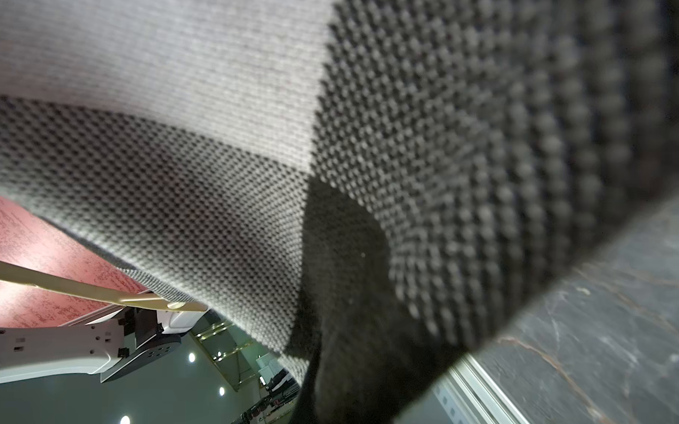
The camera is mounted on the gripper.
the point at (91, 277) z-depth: 0.621 m
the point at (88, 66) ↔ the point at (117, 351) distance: 0.520 m
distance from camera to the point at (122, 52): 0.055 m
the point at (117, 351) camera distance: 0.404 m
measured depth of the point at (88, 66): 0.056 m
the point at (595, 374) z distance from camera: 0.122 m
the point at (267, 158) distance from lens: 0.062 m
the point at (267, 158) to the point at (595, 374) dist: 0.173 m
